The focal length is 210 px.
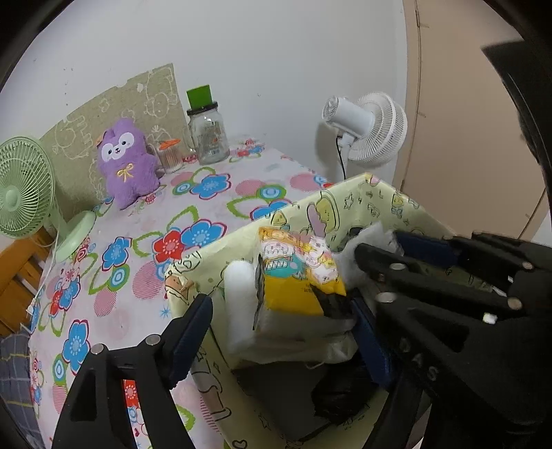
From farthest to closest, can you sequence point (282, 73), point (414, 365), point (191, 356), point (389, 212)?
point (282, 73)
point (389, 212)
point (191, 356)
point (414, 365)

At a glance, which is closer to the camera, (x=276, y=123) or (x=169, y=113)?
(x=169, y=113)

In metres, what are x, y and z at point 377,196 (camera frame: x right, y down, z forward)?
(0.092, -0.041, 0.179)

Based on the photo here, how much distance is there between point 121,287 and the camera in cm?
24.2

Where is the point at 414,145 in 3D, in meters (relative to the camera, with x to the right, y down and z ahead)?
(0.732, -0.514, 0.886)

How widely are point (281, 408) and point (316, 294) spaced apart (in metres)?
0.119

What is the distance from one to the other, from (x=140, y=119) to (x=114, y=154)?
13.8cm

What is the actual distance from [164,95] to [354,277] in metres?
0.595

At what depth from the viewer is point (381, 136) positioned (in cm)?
53.9

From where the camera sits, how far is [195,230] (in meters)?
0.305

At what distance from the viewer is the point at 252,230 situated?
0.147 m

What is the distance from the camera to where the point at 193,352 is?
0.078 m

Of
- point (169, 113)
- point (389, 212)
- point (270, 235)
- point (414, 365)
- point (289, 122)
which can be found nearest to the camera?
point (414, 365)

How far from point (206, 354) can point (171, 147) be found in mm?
491

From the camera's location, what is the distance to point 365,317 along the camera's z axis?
0.264ft

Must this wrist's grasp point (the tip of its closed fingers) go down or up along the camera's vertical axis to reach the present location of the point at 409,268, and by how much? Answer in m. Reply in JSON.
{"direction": "up", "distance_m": 0.022}

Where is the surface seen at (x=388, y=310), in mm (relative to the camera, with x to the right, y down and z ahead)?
(39, 24, 65)

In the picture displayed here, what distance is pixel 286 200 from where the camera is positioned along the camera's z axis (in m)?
0.328

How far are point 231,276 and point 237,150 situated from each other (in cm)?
45.2

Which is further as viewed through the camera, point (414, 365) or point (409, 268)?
point (409, 268)

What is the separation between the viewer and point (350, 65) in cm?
58.2

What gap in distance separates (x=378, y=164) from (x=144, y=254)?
26.87 inches

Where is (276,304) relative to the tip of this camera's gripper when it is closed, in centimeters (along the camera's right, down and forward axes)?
(0.0, -0.8, -4.3)

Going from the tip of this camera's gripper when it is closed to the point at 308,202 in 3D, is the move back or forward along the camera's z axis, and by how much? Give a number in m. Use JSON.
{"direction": "forward", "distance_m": 0.032}

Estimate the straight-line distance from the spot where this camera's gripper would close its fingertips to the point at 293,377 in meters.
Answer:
0.084

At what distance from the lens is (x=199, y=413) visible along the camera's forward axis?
5.38 inches
